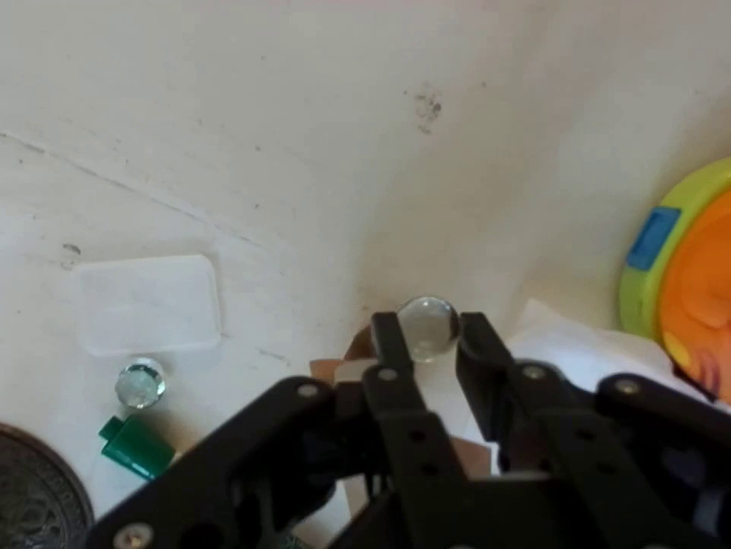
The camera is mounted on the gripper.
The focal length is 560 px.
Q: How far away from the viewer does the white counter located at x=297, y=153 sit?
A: 19.6cm.
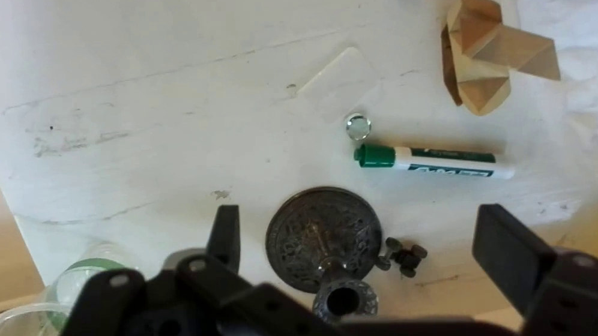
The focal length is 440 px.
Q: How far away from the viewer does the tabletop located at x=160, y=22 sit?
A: 29.0cm.
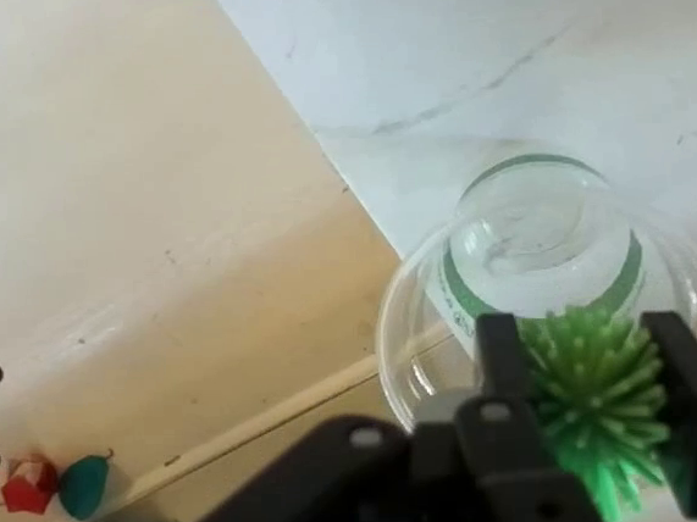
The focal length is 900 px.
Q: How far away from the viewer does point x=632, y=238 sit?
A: 30.4cm.
